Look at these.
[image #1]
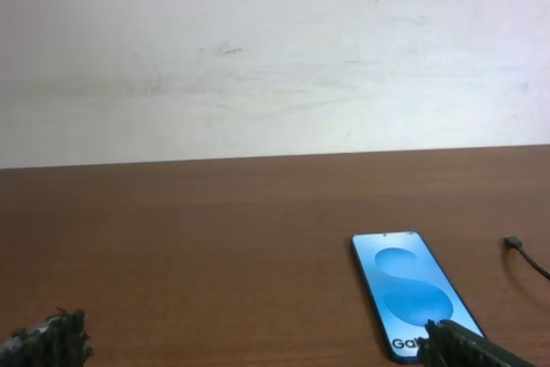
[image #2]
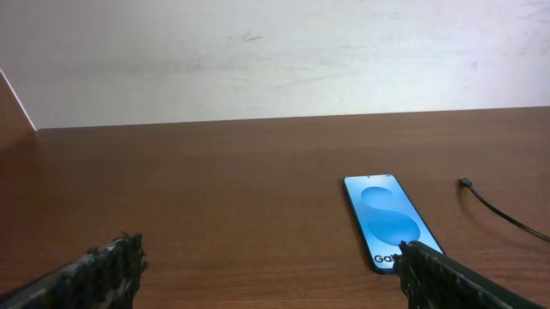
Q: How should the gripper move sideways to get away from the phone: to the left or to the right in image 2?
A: left
